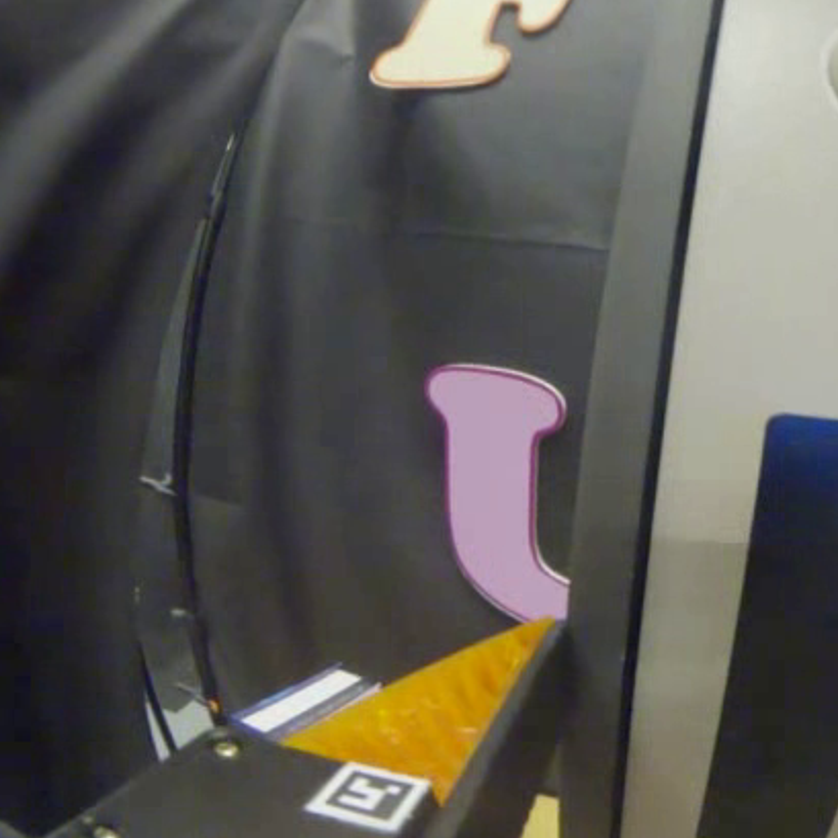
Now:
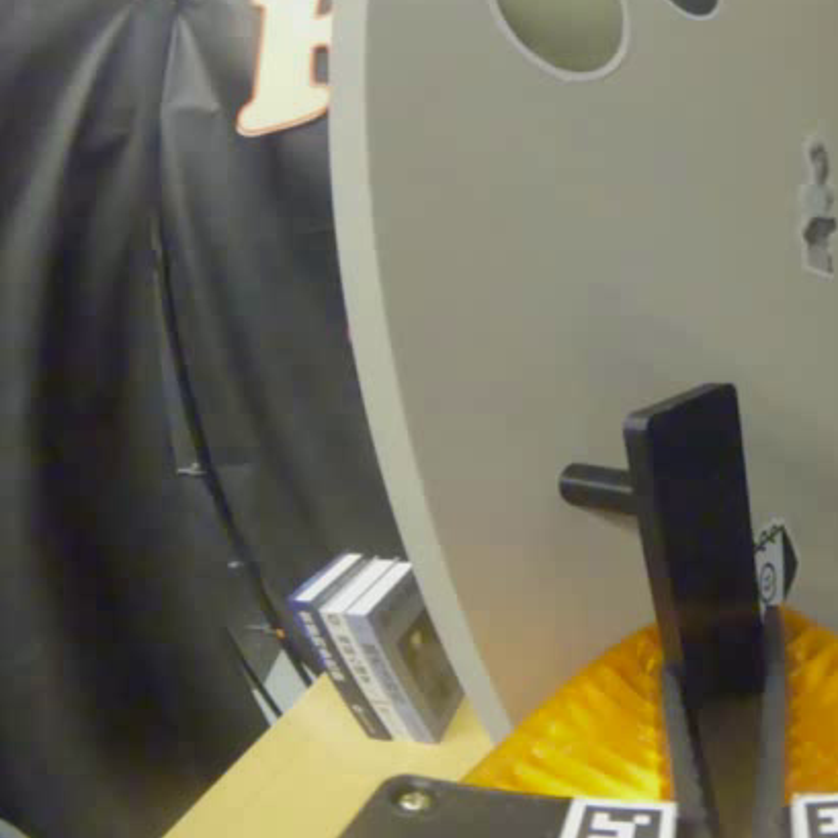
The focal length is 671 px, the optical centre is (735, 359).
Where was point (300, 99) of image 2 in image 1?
[462, 58]
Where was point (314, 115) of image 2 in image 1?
[474, 84]
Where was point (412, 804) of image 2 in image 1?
on the gripper
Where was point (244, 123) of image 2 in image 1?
[380, 71]
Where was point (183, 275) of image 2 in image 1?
[240, 220]
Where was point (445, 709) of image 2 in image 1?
out of view
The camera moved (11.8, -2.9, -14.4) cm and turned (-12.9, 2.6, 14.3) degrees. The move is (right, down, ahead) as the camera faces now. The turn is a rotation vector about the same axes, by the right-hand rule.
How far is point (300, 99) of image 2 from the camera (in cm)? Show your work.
In image 1: (462, 58)
Lens distortion: too large to triangulate
Estimated depth ≈ 63.0 cm
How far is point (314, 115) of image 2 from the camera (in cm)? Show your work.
In image 1: (474, 84)
Lens distortion: too large to triangulate
Estimated depth ≈ 63.8 cm
